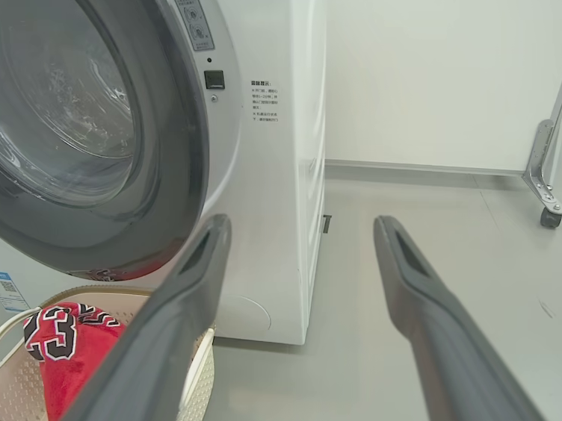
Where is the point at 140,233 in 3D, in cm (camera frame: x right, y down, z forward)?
(-16.3, 2.6, 42.8)

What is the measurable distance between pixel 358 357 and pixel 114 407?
0.60 metres

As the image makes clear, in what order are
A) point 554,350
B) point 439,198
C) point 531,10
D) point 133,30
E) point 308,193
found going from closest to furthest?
point 133,30 < point 308,193 < point 554,350 < point 531,10 < point 439,198

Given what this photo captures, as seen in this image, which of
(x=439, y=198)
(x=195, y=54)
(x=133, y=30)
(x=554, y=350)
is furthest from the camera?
(x=439, y=198)

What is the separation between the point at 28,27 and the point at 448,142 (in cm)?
92.1

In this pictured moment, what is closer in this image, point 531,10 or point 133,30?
point 133,30

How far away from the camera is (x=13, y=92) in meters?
0.48

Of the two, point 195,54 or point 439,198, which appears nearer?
point 195,54

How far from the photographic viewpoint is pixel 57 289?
609 mm

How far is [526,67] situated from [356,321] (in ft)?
2.29

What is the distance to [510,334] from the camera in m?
0.63

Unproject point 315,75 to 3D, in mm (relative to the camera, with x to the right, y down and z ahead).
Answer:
(47, -184, 494)

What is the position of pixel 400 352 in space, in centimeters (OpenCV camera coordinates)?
(19.4, 23.1, 60.7)

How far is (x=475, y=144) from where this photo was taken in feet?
3.11

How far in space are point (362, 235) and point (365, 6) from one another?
526 mm

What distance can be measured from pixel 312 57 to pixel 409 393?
494 millimetres

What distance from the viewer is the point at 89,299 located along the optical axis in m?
0.56

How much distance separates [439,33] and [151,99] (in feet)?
2.45

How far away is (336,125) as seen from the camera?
38.98 inches

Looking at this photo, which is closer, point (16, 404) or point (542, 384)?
point (16, 404)

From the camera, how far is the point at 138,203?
412mm

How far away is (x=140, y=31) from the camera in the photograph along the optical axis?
0.28 meters

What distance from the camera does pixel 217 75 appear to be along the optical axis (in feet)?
1.24
